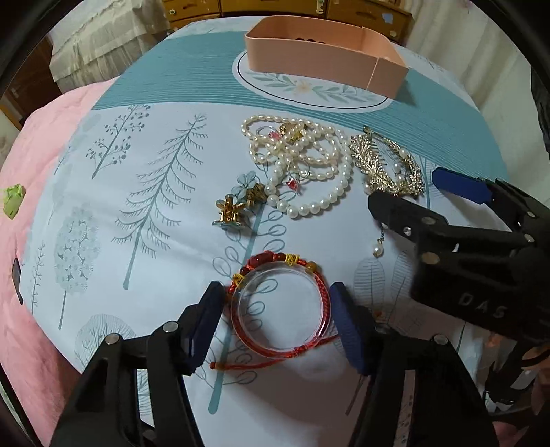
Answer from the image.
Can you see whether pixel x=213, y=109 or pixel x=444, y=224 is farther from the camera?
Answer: pixel x=213, y=109
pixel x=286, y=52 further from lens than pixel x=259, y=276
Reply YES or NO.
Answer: YES
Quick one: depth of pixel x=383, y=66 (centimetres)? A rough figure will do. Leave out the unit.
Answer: 14
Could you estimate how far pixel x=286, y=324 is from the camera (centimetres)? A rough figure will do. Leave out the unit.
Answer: 12
